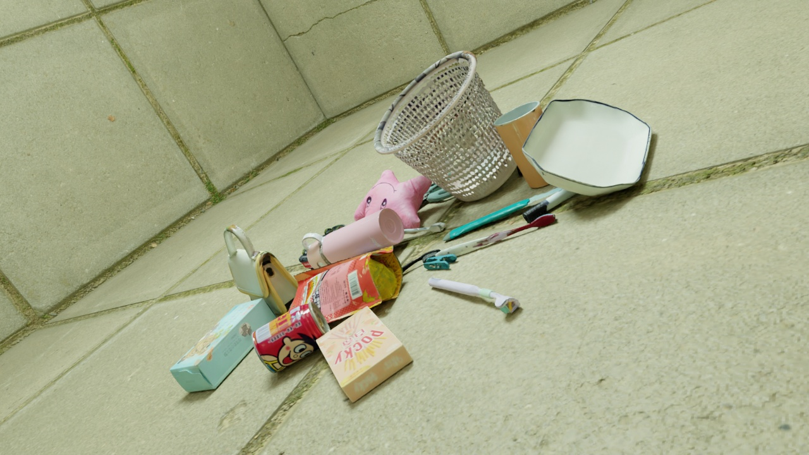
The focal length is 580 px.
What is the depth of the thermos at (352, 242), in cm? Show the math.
Opposite edges: (300, 256), (403, 225)
Actual span across the view: about 19.3 cm
Span in the image = sqrt((403 - 300)^2 + (256 - 225)^2) = 108 px
Depth = focal length * actual span / span in the image = 580 * 19.3 / 108 = 103.6 cm
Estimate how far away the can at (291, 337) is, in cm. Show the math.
Opposite edges: (258, 356), (324, 317)
Actual span across the view: about 10.7 cm
Span in the image = sqrt((324 - 258)^2 + (356 - 317)^2) = 77 px
Depth = focal length * actual span / span in the image = 580 * 10.7 / 77 = 80.6 cm
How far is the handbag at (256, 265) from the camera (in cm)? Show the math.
Opposite edges: (223, 235), (295, 294)
Actual span across the view: about 16.5 cm
Span in the image = sqrt((295 - 223)^2 + (294 - 235)^2) = 93 px
Depth = focal length * actual span / span in the image = 580 * 16.5 / 93 = 102.9 cm
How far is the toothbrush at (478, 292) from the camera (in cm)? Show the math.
Opposite edges: (430, 279), (518, 308)
Actual span across the view: about 11.5 cm
Span in the image = sqrt((518 - 430)^2 + (308 - 279)^2) = 93 px
Depth = focal length * actual span / span in the image = 580 * 11.5 / 93 = 71.7 cm
